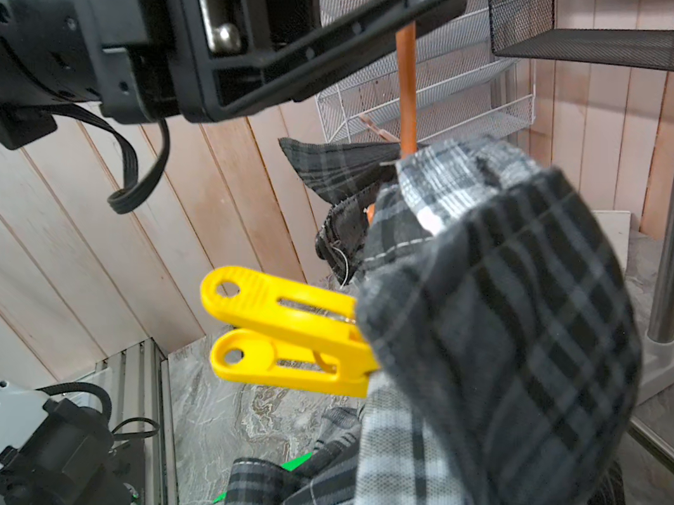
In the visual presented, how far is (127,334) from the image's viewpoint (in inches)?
28.95

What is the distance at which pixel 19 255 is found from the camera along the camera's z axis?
2.125 feet

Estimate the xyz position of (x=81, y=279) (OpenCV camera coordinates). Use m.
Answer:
(-0.375, 0.042, 0.684)

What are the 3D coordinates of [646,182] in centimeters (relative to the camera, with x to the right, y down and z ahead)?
(46.8, -9.9, 60.2)

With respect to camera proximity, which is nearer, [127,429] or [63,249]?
[127,429]

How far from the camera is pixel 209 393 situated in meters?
0.598

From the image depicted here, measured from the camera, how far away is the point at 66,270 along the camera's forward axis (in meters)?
0.673

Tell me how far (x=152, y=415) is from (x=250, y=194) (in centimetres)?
33.7

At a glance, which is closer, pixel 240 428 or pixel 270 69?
pixel 270 69

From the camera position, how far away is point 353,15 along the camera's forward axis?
0.130 meters

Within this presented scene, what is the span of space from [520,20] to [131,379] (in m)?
0.747

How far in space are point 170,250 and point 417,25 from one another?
645 millimetres

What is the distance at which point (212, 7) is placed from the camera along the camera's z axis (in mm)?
125

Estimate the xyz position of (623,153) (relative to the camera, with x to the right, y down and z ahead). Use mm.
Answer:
(444, -143, 624)

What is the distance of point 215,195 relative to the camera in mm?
704

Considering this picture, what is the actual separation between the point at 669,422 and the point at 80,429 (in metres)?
0.542

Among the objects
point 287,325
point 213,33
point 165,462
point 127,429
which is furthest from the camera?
point 127,429

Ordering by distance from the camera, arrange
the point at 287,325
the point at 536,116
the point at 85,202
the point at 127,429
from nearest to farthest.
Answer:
the point at 287,325, the point at 127,429, the point at 85,202, the point at 536,116

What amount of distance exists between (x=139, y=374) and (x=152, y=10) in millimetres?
643

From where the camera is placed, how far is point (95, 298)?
70.1 centimetres

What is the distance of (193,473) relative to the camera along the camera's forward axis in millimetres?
494

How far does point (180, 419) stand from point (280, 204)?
346mm
